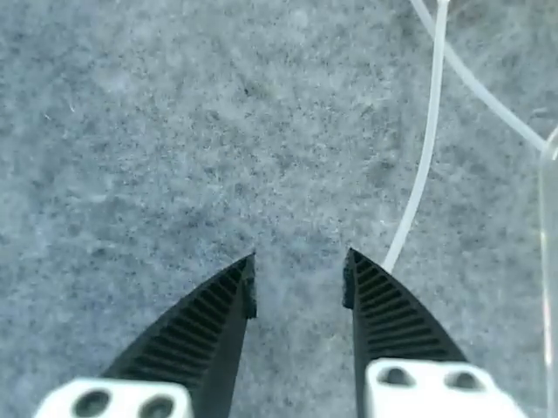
the spot at pixel [94, 223] depth from viewpoint (inches): 5
the spot at pixel [102, 331] depth from viewpoint (inches): 5
the spot at pixel [552, 67] depth from viewpoint (inches): 5
